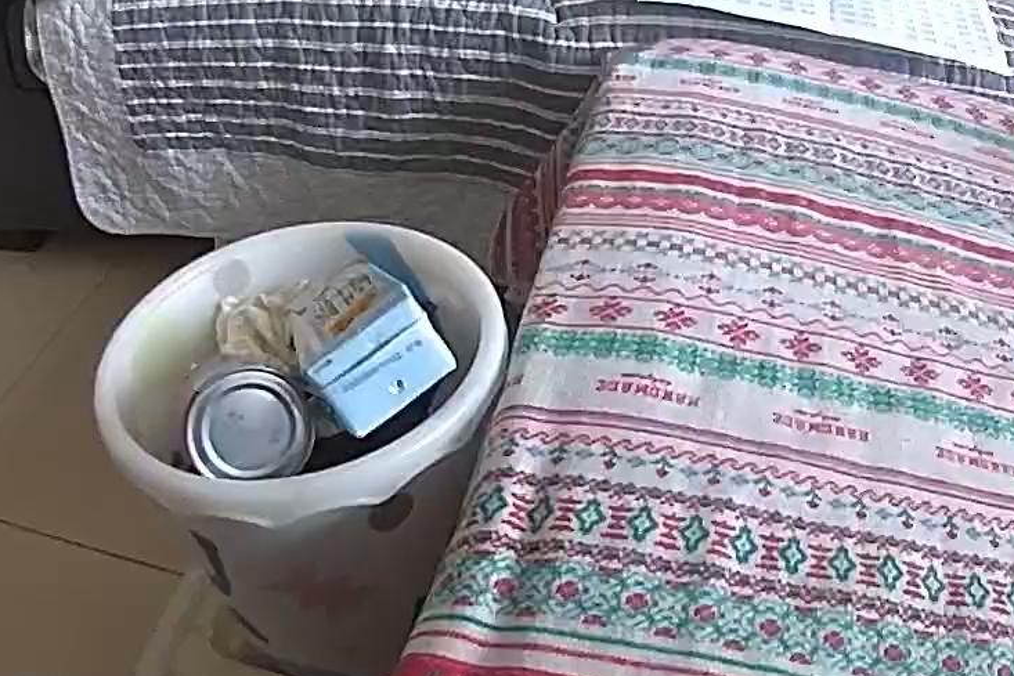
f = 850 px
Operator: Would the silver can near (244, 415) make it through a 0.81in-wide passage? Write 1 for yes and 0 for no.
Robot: 0
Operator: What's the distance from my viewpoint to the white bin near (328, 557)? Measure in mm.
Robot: 350mm.
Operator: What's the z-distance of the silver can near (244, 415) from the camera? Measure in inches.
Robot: 12.9in.
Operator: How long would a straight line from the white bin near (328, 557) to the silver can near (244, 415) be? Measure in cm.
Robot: 6.9cm.
